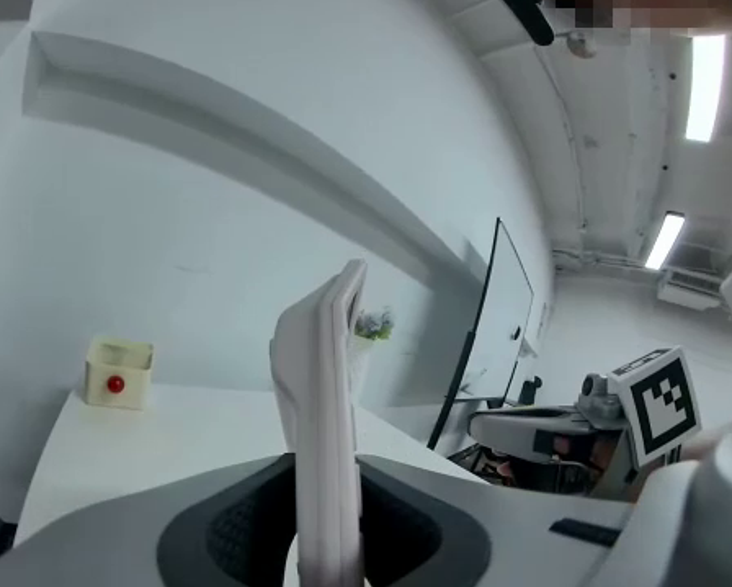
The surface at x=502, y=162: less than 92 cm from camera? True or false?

false

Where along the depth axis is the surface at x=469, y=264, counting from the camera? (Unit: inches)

The camera is 55.1 in from the surface at x=469, y=264.

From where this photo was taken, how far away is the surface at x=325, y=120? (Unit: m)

It's roughly 0.657 m from the lens.

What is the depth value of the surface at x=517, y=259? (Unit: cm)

It's 156.4 cm away.

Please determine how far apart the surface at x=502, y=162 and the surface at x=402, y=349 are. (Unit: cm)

Straight line: 166.9 cm.

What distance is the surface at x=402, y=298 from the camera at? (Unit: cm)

That's 124.7 cm.

